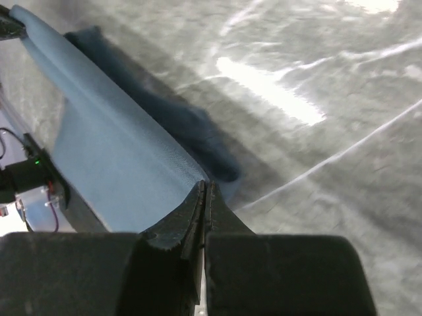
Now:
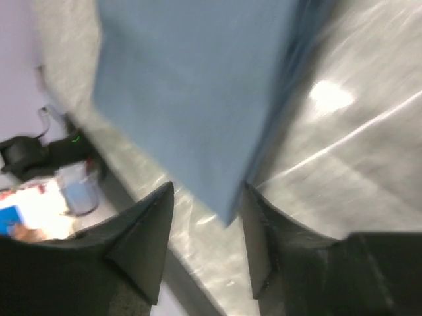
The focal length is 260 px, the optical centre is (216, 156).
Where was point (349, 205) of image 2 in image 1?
hidden
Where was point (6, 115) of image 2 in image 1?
out of view
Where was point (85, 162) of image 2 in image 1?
[46, 186]
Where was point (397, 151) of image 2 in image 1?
[346, 189]
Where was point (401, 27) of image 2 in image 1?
[343, 78]
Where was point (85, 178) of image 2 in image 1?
[48, 202]
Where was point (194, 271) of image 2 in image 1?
hidden
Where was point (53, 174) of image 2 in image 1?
[8, 201]
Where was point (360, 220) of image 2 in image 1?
hidden
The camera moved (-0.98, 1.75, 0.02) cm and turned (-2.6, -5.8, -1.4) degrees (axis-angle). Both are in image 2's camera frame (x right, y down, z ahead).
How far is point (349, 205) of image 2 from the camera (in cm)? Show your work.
Match in image 1: hidden, so can't triangulate
Estimated depth: about 17.2 cm
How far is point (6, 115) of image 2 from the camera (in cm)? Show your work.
Match in image 1: out of view, so can't triangulate
Estimated depth: about 72.0 cm
